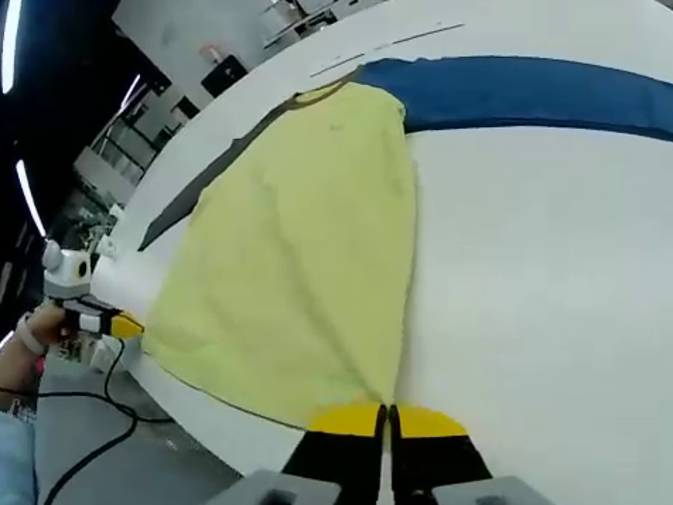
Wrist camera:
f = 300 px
How far from the camera would you say pixel (498, 252) is?
Roughly 13.5 cm.

Estimate depth: pixel (383, 302).
Looks like 15.0 cm.

How much more depth does pixel (410, 164) have than pixel (468, 238)?
Close to 4.8 cm.

Is it pixel (358, 136) or pixel (266, 392) that's farther from the camera?
Pixel (358, 136), I'd say.

Pixel (441, 282) is how far from the camera?
Its depth is about 14.5 cm.

So how far is pixel (468, 238) from pixel (383, 302)?
About 5.8 cm.

